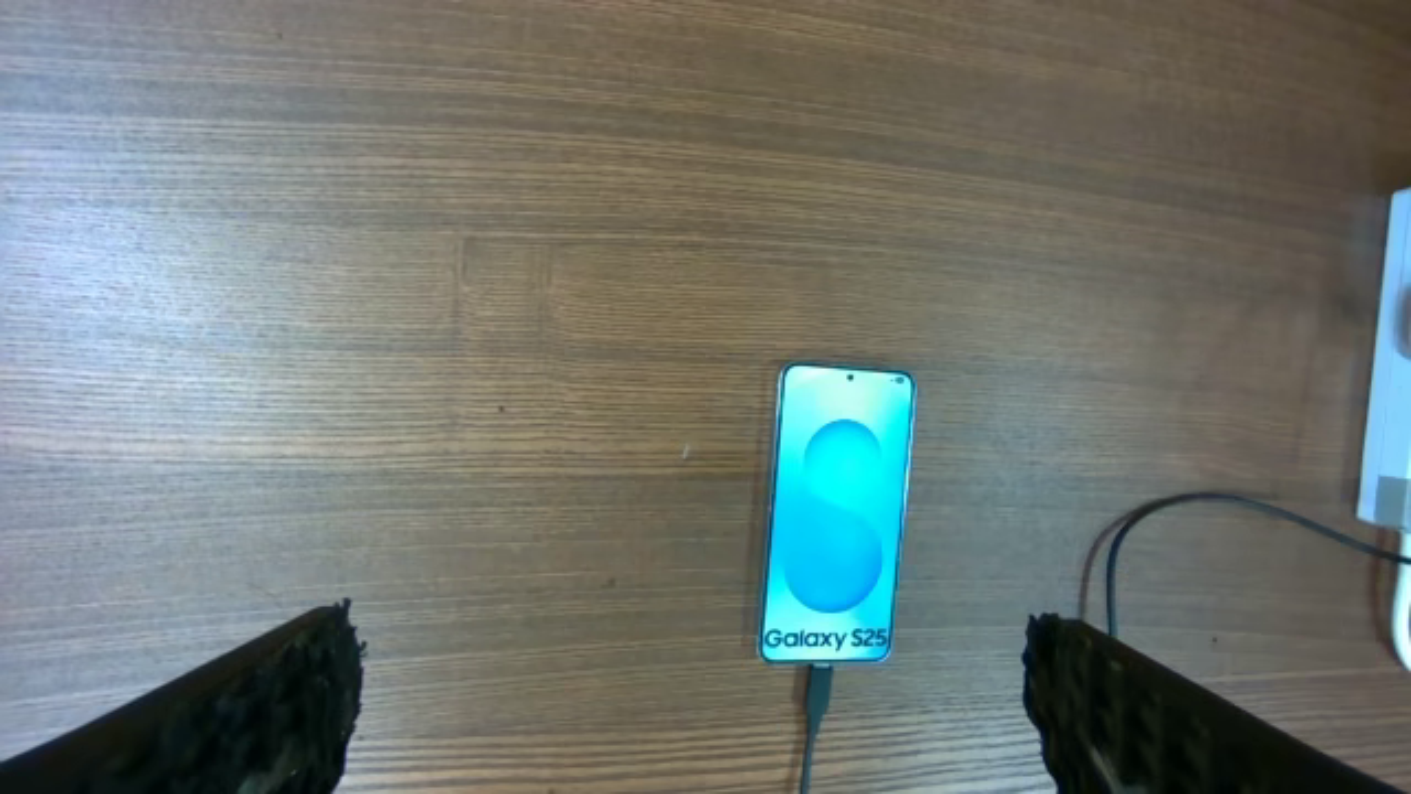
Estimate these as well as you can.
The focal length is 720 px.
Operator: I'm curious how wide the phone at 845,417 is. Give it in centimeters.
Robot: 6.8 centimeters
